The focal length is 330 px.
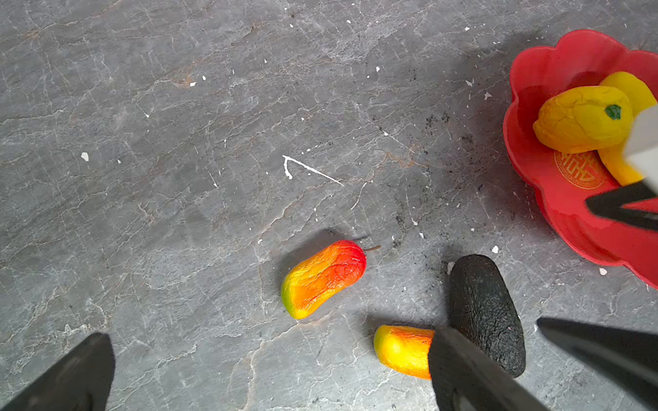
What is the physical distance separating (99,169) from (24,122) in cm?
9.5

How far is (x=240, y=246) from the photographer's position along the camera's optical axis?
12.27 inches

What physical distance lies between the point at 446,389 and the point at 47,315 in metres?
0.322

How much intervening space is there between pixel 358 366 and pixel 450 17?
1.300ft

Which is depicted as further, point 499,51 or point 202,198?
point 499,51

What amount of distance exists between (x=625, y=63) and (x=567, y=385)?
33.0 cm

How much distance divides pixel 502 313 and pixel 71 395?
0.317m

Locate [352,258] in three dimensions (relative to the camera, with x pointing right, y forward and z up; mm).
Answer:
(17, 307, -43)

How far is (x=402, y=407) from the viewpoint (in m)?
0.319

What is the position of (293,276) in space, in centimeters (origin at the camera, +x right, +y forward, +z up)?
(-3.3, 29.2, -5.6)

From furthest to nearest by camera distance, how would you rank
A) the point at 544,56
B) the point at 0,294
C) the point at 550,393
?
the point at 544,56
the point at 550,393
the point at 0,294

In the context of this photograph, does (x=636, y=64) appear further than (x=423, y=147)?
Yes

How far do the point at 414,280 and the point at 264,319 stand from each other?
14.7 cm

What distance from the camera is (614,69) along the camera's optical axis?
0.423m

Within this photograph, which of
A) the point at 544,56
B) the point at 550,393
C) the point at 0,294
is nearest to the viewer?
the point at 0,294

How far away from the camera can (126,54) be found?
32.2 cm

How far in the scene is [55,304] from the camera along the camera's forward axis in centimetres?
26.4

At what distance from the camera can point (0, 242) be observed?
260mm

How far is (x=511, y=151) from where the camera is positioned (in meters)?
0.350

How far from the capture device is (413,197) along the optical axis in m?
0.364

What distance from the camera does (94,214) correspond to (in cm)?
28.5

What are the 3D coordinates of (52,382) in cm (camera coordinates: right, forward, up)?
(-6.4, 7.0, -3.8)

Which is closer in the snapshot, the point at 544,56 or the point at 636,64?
the point at 544,56
